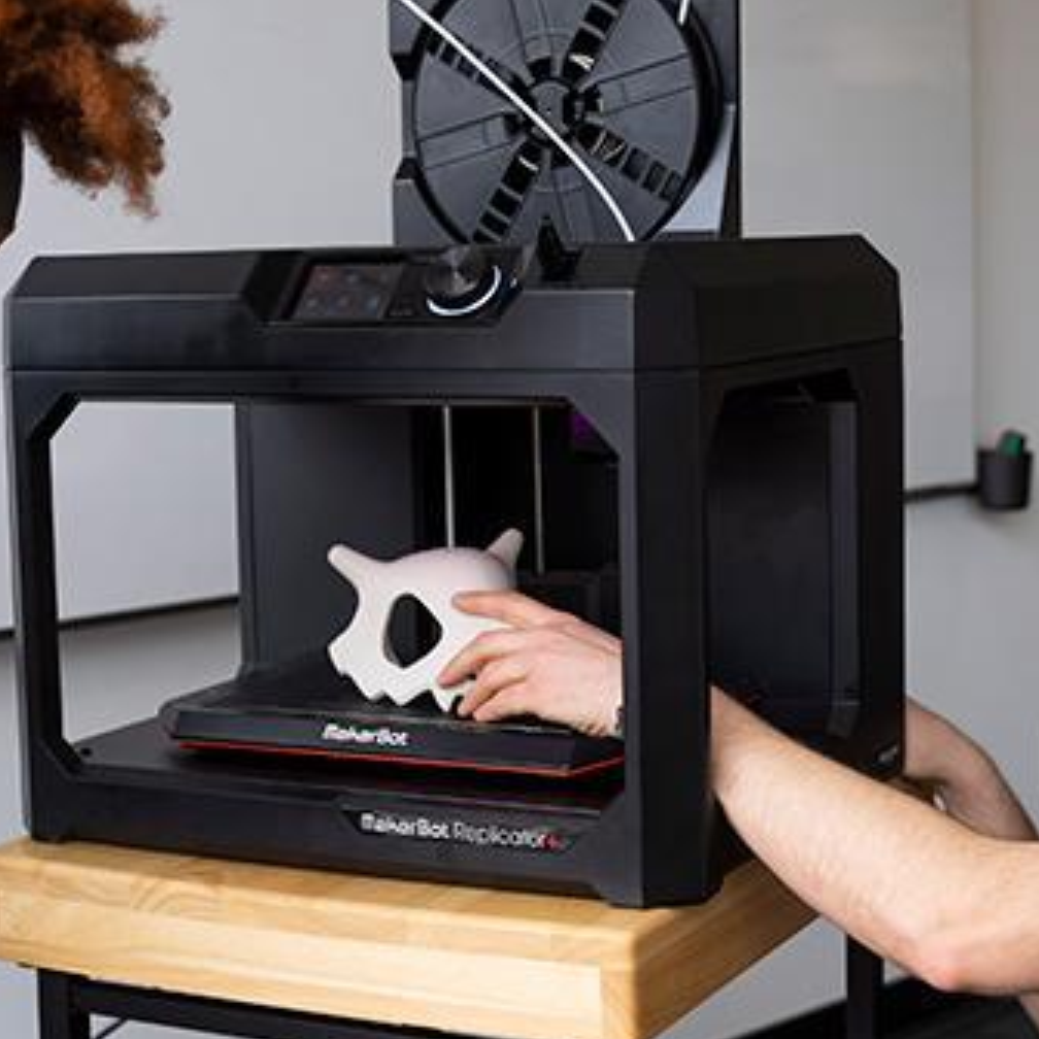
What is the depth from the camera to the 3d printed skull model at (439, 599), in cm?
139.8
